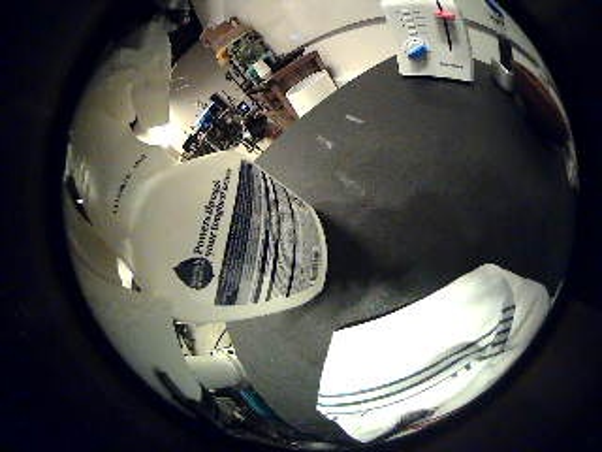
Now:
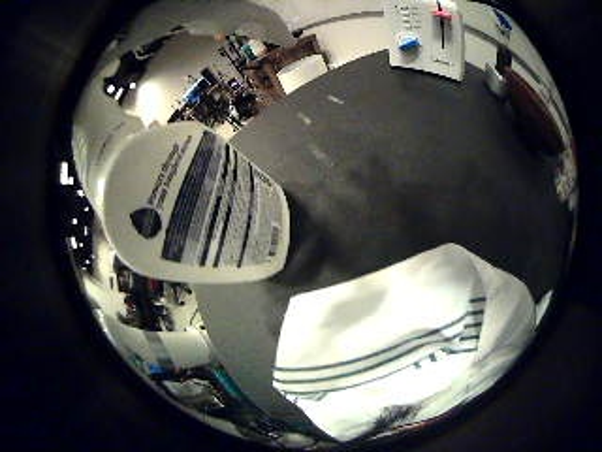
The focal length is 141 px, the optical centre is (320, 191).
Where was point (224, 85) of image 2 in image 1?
[235, 109]
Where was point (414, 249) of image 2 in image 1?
[453, 269]
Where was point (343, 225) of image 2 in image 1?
[382, 254]
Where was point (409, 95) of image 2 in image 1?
[426, 105]
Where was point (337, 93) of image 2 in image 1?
[354, 111]
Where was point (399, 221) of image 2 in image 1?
[438, 245]
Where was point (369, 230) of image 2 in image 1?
[410, 258]
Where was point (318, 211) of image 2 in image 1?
[355, 242]
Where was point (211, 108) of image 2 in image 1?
[224, 131]
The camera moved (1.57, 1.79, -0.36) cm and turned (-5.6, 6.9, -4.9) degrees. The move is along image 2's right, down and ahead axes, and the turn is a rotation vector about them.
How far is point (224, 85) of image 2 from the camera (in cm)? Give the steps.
Match in image 1: (235, 109)
Lens distortion: too large to triangulate
Depth by eye: about 281.7 cm
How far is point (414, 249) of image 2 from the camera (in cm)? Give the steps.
Match in image 1: (453, 269)
Lens distortion: too large to triangulate
Depth by eye: about 9.8 cm
